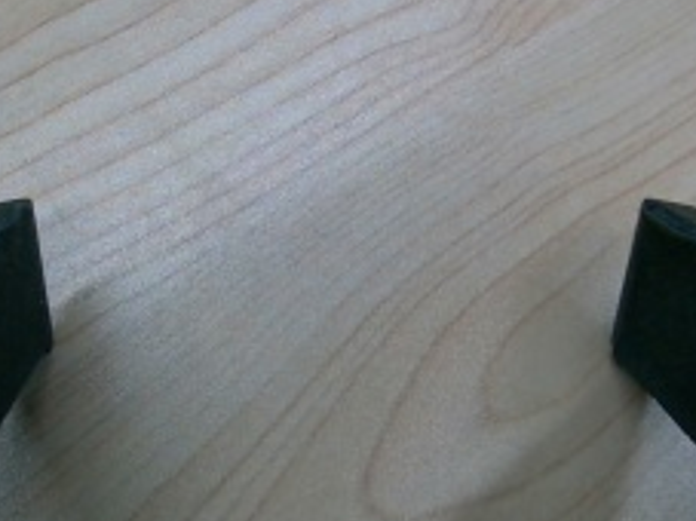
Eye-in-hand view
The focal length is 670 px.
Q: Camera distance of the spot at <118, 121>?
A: 111 mm.
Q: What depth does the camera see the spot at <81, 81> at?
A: 113 mm.
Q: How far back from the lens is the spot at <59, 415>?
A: 92 mm.
